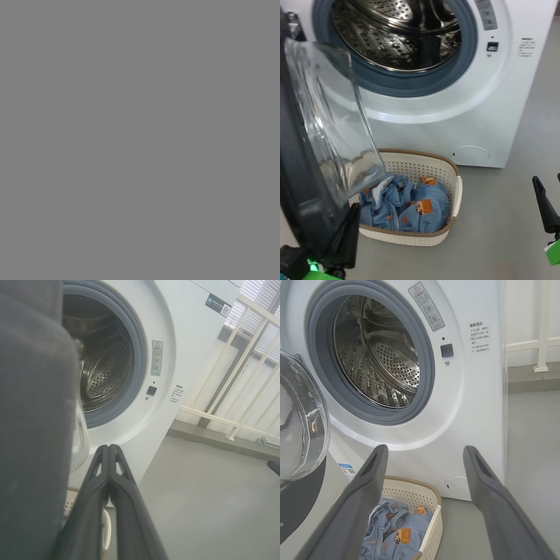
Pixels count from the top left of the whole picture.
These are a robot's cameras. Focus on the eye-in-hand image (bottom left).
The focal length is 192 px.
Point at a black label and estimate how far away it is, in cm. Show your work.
Location: (218, 305)
Endpoints: (207, 299), (229, 312)
Size in the image = √((229 − 207)² + (312 − 299)²) = 26 px
Actual size ≈ 5.1 cm
Distance = focal length × actual size / size in the image = 192 × 5.1 / 26 = 37.7 cm
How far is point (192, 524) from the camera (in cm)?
67.9
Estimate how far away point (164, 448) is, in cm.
107.0
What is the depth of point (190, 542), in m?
0.618
